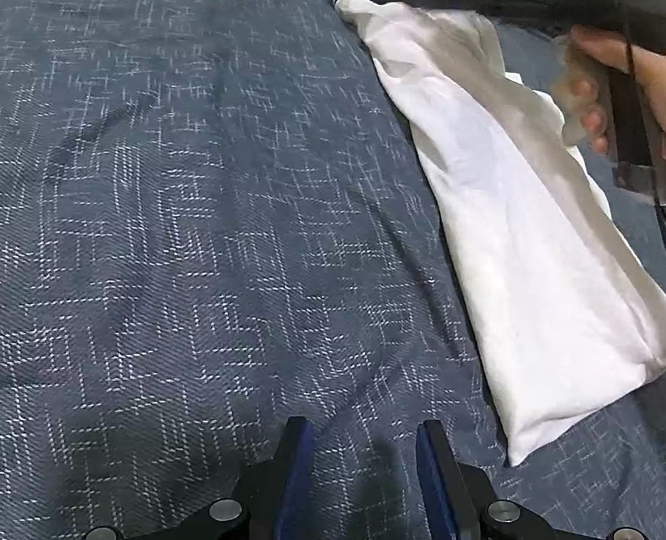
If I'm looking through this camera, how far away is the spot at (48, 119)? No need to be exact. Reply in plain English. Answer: Relative to the camera, the spot at (48, 119) sits at a depth of 6in.
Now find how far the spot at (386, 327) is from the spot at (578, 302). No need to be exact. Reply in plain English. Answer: Taking depth into account, the spot at (578, 302) and the spot at (386, 327) are 6in apart.
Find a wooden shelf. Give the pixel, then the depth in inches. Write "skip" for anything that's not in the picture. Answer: skip
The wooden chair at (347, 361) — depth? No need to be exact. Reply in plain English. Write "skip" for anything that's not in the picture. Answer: skip
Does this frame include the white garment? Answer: Yes
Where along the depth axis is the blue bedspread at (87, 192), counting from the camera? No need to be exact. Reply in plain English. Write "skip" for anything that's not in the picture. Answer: The distance from the camera to the blue bedspread at (87, 192) is 5in.
